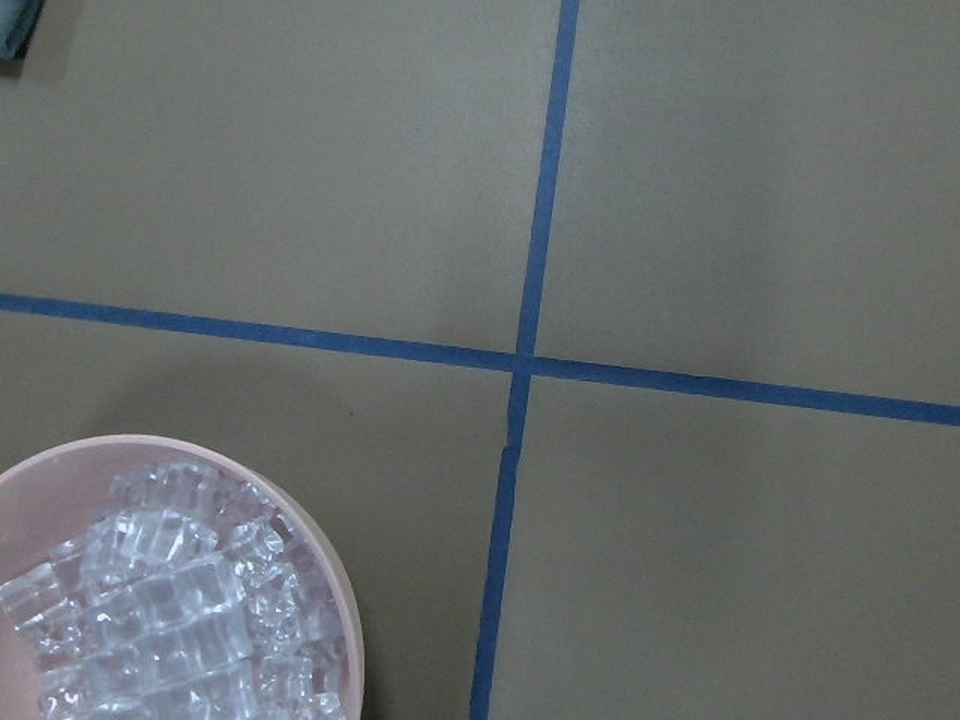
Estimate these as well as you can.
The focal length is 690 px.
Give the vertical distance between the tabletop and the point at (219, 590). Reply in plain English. The point at (219, 590) is 0.061 m above the tabletop.
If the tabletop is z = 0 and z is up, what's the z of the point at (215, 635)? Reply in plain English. The point at (215, 635) is 0.058 m above the tabletop.
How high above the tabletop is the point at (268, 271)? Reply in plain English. Measured up from the tabletop, the point at (268, 271) is at 0.000 m.
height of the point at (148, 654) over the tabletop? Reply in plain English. Measured up from the tabletop, the point at (148, 654) is at 0.058 m.
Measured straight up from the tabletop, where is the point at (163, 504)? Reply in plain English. The point at (163, 504) is 0.062 m above the tabletop.
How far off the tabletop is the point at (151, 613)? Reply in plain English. Relative to the tabletop, the height of the point at (151, 613) is 0.061 m.
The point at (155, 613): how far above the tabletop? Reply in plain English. The point at (155, 613) is 0.061 m above the tabletop.
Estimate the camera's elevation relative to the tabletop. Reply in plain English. The lens's height over the tabletop is 0.374 m.
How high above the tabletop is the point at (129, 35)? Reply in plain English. Relative to the tabletop, the height of the point at (129, 35) is 0.000 m.
